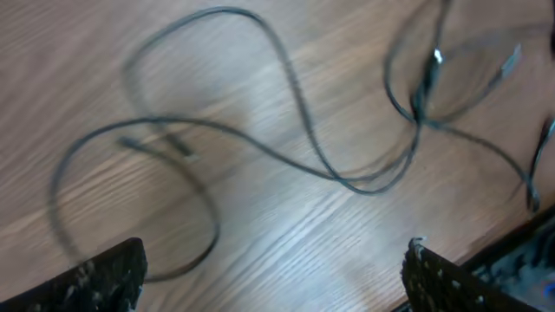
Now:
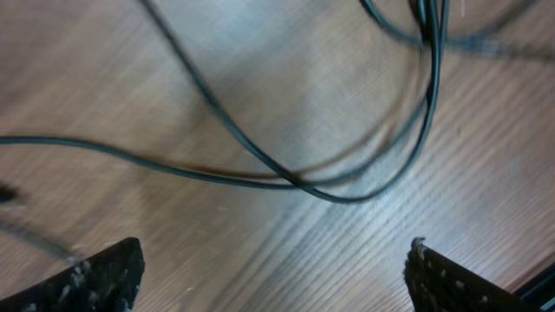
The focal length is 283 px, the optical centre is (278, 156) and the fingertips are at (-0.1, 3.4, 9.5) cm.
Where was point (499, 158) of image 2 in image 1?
[444, 187]
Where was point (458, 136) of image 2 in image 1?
[424, 170]
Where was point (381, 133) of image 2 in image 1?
[385, 160]
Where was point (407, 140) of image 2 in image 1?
[397, 167]
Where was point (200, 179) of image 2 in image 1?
[288, 165]
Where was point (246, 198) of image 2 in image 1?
[309, 181]
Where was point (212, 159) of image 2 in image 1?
[297, 156]
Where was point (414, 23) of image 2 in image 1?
[410, 108]
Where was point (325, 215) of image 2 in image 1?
[347, 202]
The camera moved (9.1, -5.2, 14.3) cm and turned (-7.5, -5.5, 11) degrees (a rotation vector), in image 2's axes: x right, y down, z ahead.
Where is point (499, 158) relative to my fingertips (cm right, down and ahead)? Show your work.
In image 1: (444, 187)
Lens distortion: small
With the camera's turn undone = (444, 187) rotated by (7.5, 5.5, -11) degrees = (482, 114)
Disparity in y = 114 − 158 = -44 px
Pixels from centre = 114 − 156 = -42 px
Depth = (focal length × move down − pixels from centre × move ahead) ÷ disparity = (283 × (-5.2) − (-42) × 14.3) ÷ (-44) = (-1471.6 − (-600.6)) ÷ (-44) = -871 ÷ (-44) = 19.8 cm
Right of the camera ≈ 15.7 cm
Down from the camera ≈ 0.1 cm
Offset = (right, down, depth) − fingertips = (15.7, 0.1, 19.8) − (-0.1, 3.4, 9.5) = (15.8, -3.3, 10.3) cm
Between the fingers? no
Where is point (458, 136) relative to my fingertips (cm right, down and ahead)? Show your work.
In image 1: (424, 170)
Lens distortion: small
With the camera's turn undone = (424, 170) rotated by (7.5, 5.5, -11) degrees = (458, 100)
Disparity in y = 100 − 136 = -36 px
Pixels from centre = 100 − 156 = -56 px
Depth = (focal length × move down − pixels from centre × move ahead) ÷ disparity = (283 × (-5.2) − (-56) × 14.3) ÷ (-36) = (-1471.6 − (-800.8)) ÷ (-36) = -670.8 ÷ (-36) = 18.6 cm
Right of the camera ≈ 12.0 cm
Down from the camera ≈ -1.3 cm
Offset = (right, down, depth) − fingertips = (12.0, -1.3, 18.6) − (-0.1, 3.4, 9.5) = (12.1, -4.7, 9.1) cm
Between the fingers? no
